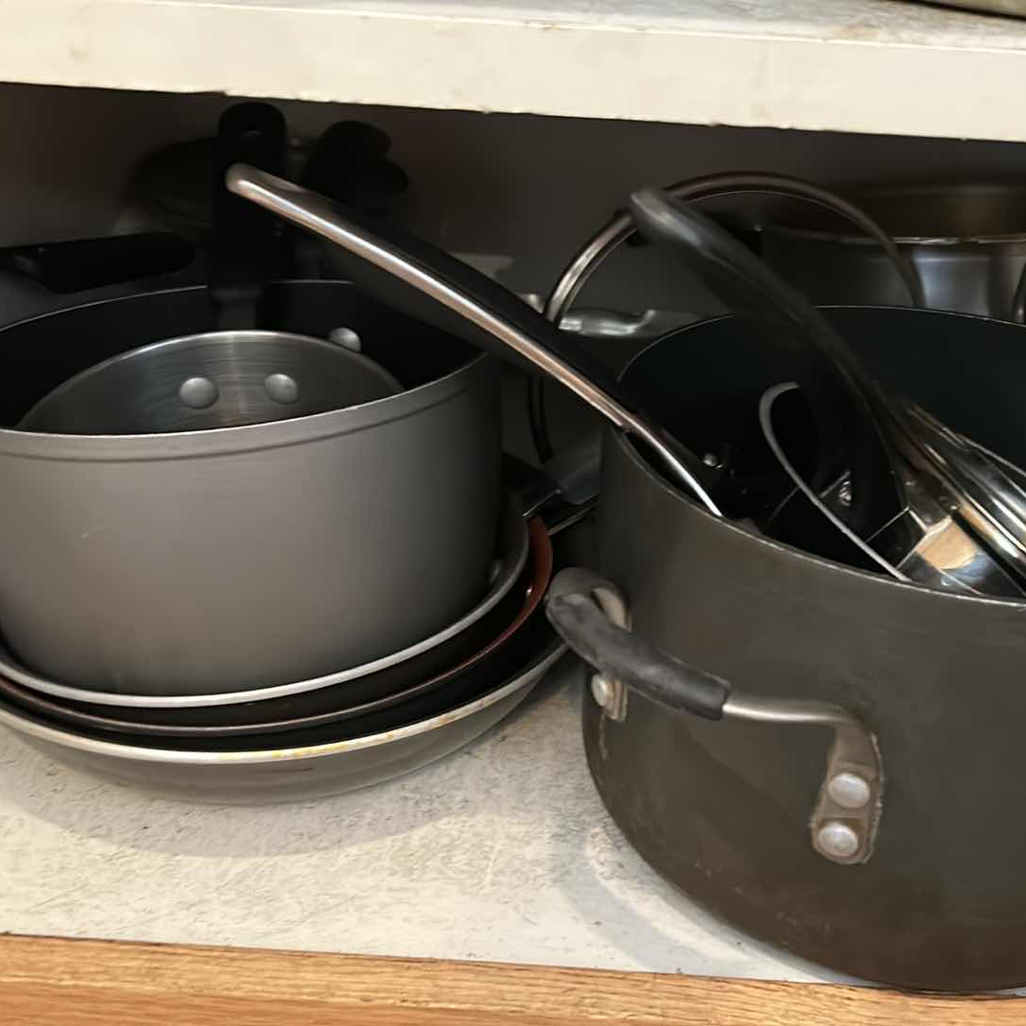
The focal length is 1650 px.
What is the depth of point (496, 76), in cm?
48.6
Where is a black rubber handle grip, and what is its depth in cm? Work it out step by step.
Pixel: (794, 334)
Endpoints: (652, 188), (901, 506)
Size in pixels = sqrt((901 - 652)^2 + (506 - 188)^2) = 404 px
Real size ≈ 12.7 cm
Distance from the camera = focal length * real size / size in pixels = 1650 * 12.7 / 404 = 51.9 cm
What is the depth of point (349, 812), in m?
0.65
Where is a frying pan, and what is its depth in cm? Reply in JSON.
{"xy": [233, 754], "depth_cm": 60.0}
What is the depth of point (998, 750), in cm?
50.4
